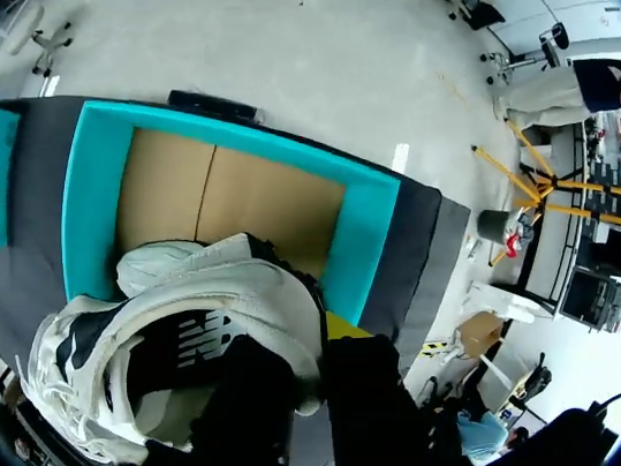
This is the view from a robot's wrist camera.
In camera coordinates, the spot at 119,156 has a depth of 25.8 cm.
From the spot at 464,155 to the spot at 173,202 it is 170.1 cm.
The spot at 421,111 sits 121.6 cm from the camera.
